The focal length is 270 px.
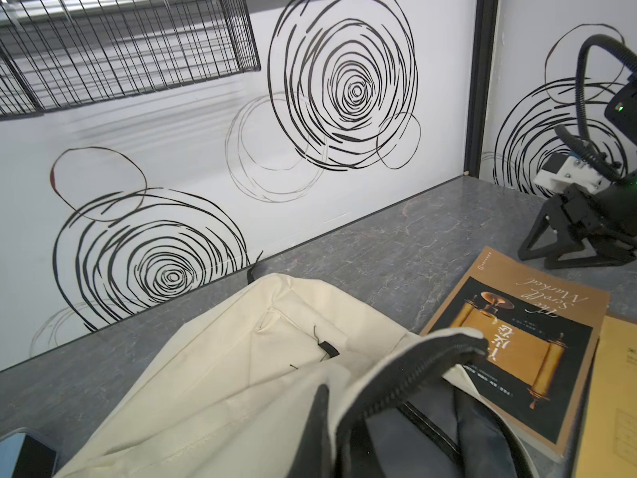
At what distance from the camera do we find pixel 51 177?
439 millimetres

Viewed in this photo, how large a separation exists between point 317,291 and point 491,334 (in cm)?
22.2

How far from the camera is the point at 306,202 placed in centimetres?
59.3

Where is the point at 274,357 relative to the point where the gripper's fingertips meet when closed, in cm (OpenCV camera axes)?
(-6.0, 8.6, 23.8)

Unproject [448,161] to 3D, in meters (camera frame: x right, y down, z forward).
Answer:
(0.341, -0.188, 0.679)

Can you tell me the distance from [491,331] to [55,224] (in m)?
0.662

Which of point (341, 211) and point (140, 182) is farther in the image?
point (341, 211)

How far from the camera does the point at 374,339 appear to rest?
319 mm

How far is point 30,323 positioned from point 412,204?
75.9cm

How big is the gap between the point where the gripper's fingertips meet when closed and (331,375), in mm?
208

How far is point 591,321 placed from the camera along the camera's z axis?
0.923 feet

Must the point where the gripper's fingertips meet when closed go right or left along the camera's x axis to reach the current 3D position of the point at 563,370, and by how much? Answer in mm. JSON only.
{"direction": "right", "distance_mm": 241}

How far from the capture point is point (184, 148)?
0.484 metres

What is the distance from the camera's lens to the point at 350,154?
23.14 inches

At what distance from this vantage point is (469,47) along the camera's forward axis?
583 millimetres

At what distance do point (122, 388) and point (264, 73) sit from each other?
1.647ft

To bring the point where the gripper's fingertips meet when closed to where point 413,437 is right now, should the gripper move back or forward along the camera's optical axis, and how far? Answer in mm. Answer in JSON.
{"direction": "forward", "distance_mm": 155}

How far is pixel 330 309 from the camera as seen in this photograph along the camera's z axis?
36.1cm

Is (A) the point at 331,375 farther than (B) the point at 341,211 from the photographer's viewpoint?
No

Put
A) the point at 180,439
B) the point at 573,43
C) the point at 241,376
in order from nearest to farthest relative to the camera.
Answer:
1. the point at 180,439
2. the point at 241,376
3. the point at 573,43

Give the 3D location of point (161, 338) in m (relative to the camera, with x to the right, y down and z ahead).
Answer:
(-0.249, 0.149, 0.443)

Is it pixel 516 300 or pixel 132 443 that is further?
pixel 516 300

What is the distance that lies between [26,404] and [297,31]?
0.669 m

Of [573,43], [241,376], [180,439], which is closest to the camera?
[180,439]

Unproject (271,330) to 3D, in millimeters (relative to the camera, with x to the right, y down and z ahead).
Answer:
(-61, 114, 361)

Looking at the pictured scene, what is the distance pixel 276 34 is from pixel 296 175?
0.747ft

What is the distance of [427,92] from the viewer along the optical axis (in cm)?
59.3
